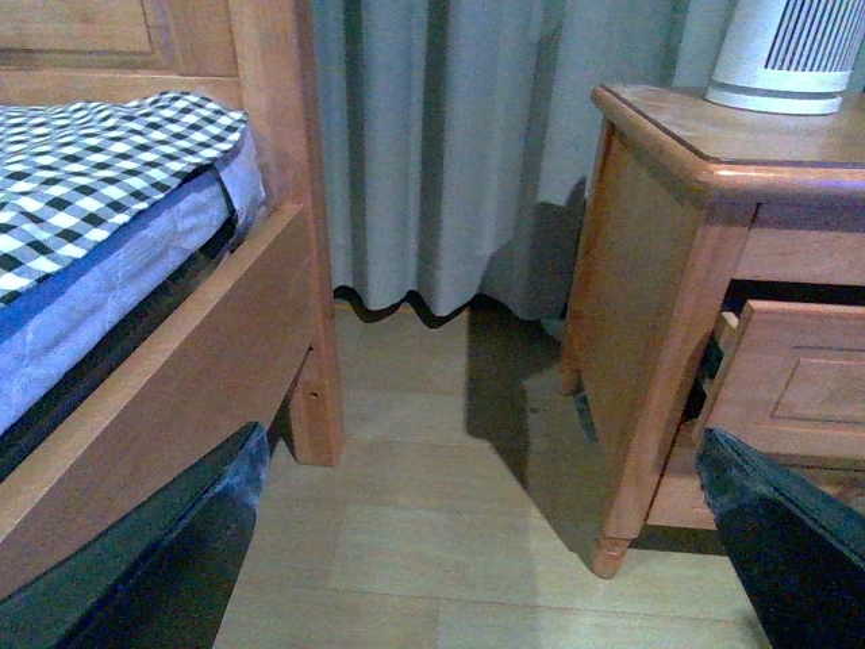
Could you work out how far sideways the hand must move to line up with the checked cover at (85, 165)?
Left by 0.222 meters.

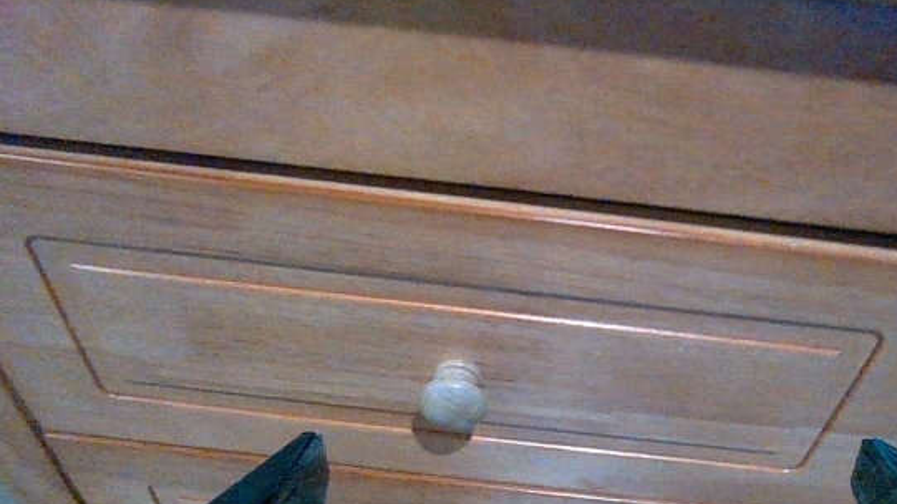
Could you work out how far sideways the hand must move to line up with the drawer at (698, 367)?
Right by 0.049 meters.

